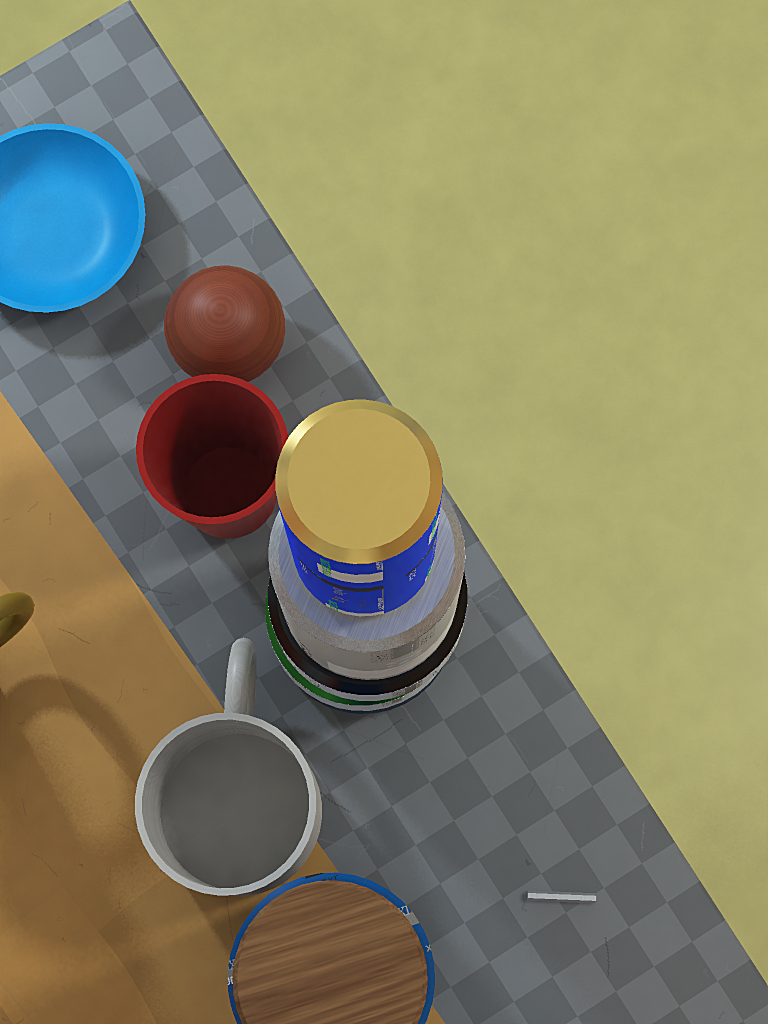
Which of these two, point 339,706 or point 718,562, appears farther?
point 718,562

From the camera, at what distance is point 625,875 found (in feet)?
3.328

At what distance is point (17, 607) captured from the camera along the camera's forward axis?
0.972 metres

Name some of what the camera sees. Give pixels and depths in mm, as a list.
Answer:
- ball [224, 323]: 1004 mm
- bowl [64, 217]: 1067 mm

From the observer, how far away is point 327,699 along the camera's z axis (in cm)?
96.4

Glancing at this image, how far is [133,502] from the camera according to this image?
3.432 feet

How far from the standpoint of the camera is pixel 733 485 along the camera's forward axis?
1847 mm

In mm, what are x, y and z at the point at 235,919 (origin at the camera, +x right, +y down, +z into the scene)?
(-68, 187, 1011)

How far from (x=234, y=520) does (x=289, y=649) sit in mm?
62

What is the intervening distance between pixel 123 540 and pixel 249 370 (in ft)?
0.337

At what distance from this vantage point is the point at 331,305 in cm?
187.6

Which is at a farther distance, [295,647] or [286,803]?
[286,803]

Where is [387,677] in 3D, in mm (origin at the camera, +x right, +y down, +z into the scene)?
(1, 69, 919)

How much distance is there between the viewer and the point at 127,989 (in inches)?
39.60

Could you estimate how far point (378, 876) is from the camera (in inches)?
39.94

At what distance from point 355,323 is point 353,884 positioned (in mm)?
1049

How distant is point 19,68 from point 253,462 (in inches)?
9.10

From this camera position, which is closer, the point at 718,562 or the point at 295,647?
the point at 295,647
